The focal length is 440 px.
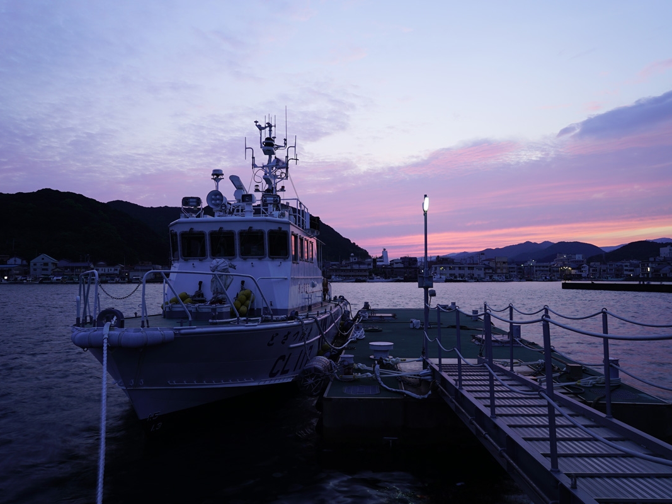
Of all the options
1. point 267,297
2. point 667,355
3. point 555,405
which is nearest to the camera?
point 555,405

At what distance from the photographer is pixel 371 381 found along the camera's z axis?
962cm

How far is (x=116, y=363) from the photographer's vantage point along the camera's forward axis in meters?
8.08

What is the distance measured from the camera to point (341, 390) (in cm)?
906

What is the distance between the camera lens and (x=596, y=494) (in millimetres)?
3896

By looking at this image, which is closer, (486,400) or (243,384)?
(486,400)

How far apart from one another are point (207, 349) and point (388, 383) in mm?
3870

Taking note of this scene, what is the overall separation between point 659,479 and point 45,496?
8677 mm

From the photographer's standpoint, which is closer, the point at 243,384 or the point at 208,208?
the point at 243,384

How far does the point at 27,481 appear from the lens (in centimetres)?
784

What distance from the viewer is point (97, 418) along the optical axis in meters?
11.3

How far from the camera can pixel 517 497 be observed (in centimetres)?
704

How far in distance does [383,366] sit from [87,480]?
6.38 m

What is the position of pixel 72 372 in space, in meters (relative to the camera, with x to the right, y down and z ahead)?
(-10.06, 4.58, 16.76)

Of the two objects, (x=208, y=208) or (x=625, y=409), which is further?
(x=208, y=208)

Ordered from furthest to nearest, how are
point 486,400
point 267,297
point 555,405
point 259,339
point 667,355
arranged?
point 667,355 → point 267,297 → point 259,339 → point 486,400 → point 555,405

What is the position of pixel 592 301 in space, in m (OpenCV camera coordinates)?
(36.13, 6.97, 62.86)

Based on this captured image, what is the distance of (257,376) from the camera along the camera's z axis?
30.9 feet

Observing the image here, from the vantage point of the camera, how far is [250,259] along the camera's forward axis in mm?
11664

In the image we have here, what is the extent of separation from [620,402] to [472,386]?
2.58 metres

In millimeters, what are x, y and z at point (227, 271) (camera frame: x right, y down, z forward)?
(-2739, 486, 11126)

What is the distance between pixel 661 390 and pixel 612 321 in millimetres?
23449

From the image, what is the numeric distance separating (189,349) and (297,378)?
305 centimetres
